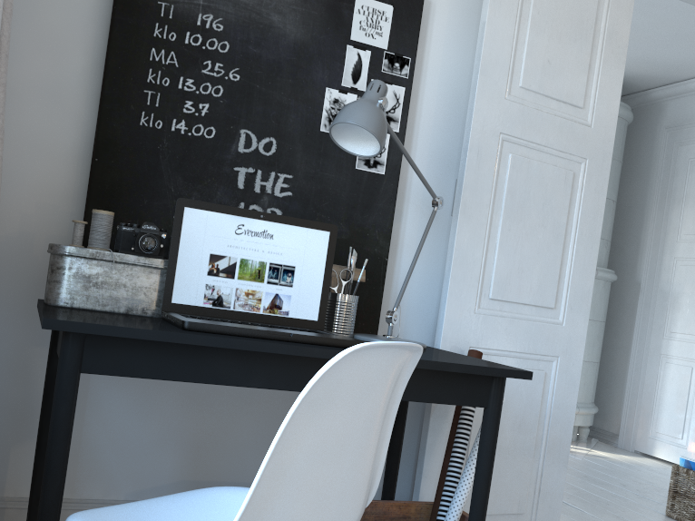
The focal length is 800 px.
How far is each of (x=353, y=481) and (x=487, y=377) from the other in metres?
0.78

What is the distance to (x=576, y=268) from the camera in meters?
2.89

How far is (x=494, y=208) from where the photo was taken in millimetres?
2694

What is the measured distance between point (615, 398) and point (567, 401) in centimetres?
370

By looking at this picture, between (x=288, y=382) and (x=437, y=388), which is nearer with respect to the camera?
(x=288, y=382)

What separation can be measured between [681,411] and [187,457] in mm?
4254

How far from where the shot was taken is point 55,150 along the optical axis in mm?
2326

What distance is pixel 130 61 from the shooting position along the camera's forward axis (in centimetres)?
234

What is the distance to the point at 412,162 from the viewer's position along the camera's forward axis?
2405mm

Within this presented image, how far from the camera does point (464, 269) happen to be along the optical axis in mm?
2630

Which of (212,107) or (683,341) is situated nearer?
(212,107)

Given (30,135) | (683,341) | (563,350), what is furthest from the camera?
(683,341)

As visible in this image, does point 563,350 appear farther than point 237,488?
Yes

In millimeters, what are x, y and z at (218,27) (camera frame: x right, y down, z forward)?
(-382, -688, 2435)

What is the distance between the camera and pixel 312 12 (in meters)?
2.54

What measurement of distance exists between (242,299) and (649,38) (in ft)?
13.7

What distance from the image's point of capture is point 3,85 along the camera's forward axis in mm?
1982

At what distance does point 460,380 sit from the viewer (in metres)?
2.00

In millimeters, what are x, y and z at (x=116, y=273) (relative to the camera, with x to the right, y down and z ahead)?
(-578, 34, 2030)

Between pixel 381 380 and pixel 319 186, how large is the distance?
1.33 meters

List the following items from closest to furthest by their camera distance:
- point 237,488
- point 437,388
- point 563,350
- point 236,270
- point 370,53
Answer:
point 237,488 → point 437,388 → point 236,270 → point 370,53 → point 563,350

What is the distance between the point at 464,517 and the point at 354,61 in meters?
1.46

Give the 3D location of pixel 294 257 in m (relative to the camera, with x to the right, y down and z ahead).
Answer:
(-0.14, -0.01, 2.19)
